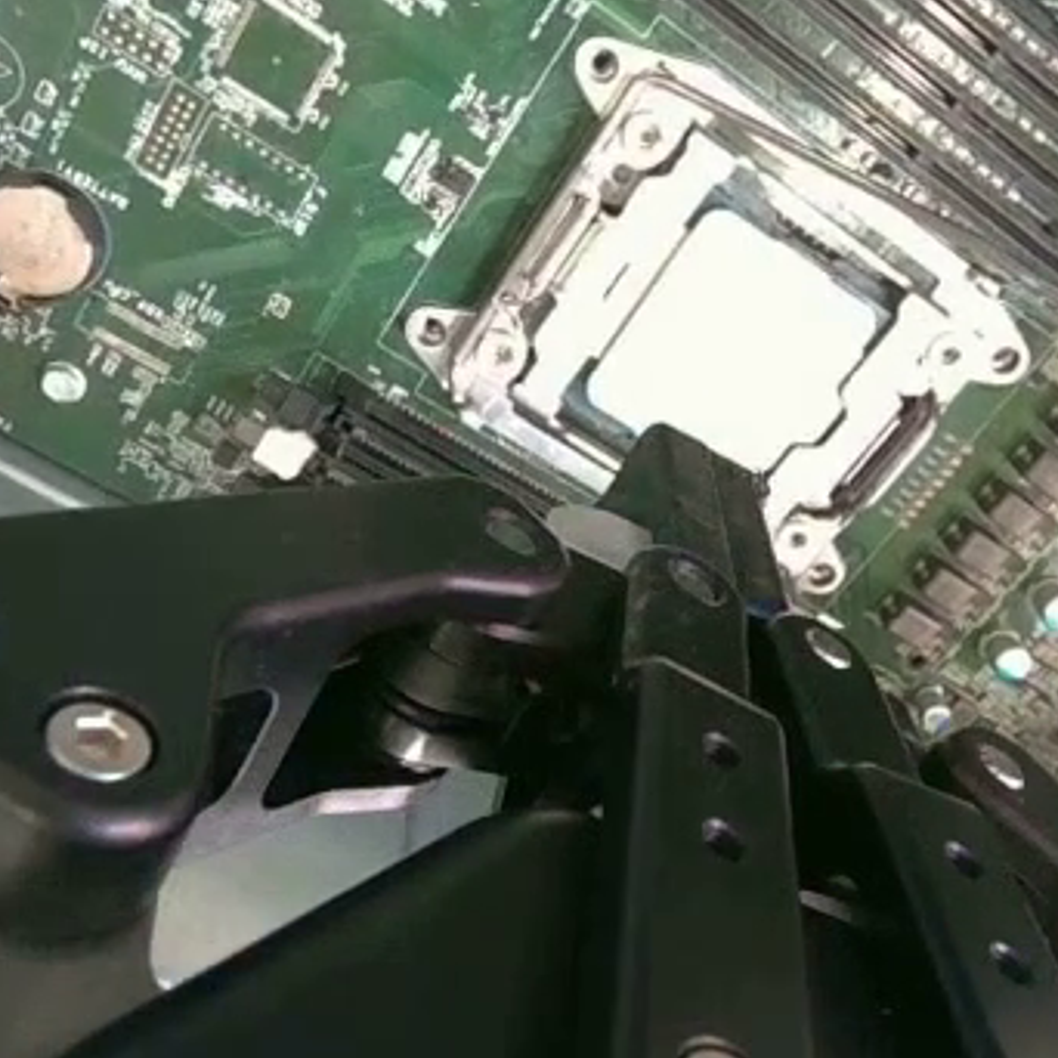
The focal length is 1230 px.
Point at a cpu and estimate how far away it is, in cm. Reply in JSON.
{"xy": [744, 326], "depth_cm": 22.4}
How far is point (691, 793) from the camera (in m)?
0.09
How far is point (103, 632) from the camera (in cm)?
7.9
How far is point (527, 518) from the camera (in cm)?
12.1
